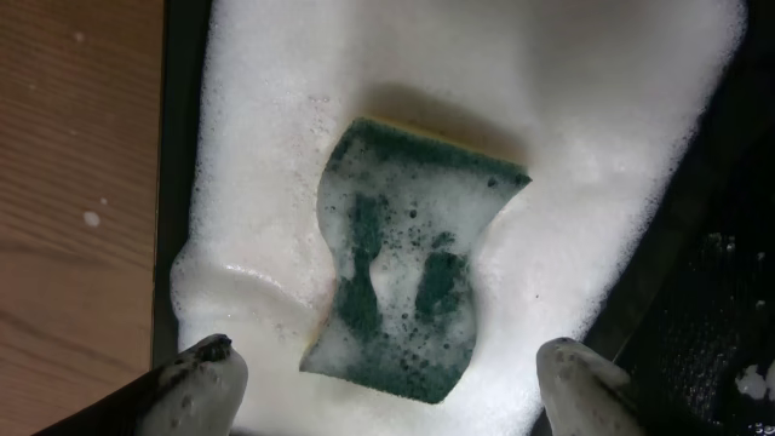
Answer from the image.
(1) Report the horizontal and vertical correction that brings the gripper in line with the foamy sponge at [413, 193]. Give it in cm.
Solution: 0.9 centimetres to the right, then 1.7 centimetres up
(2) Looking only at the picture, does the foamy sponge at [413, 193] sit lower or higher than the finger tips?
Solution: higher
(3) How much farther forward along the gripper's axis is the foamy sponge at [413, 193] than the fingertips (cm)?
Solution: 6.4 centimetres
